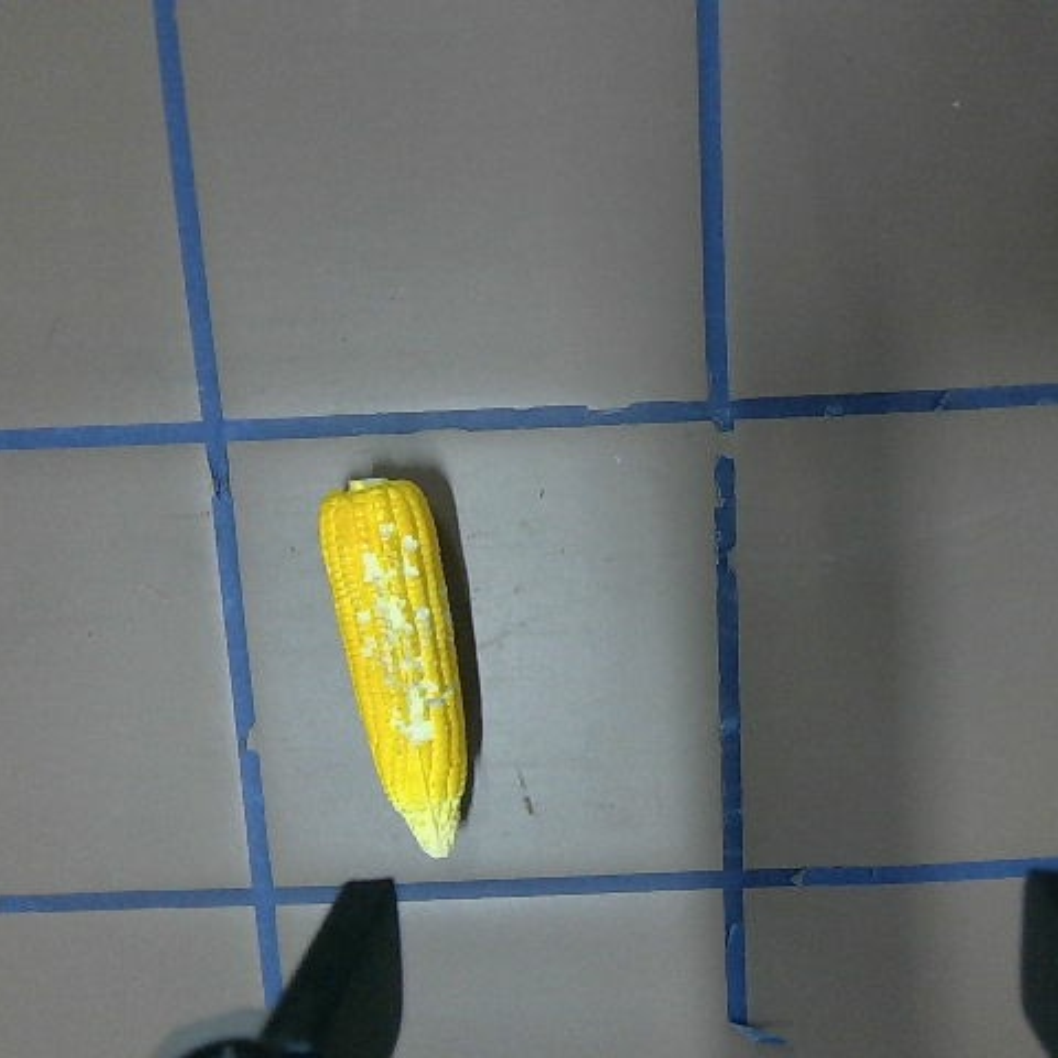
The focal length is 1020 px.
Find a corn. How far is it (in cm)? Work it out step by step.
Pixel: (375, 527)
Opposite edges: (368, 480), (435, 856)
Size in the image = √((435 − 368)² + (856 − 480)²) = 382 px
Actual size ≈ 18.6 cm
Depth = focal length × actual size ÷ size in the image = 1020 × 18.6 ÷ 382 = 49.7 cm
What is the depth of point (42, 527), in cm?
49.1
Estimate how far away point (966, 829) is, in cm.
51.7
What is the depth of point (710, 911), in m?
0.526
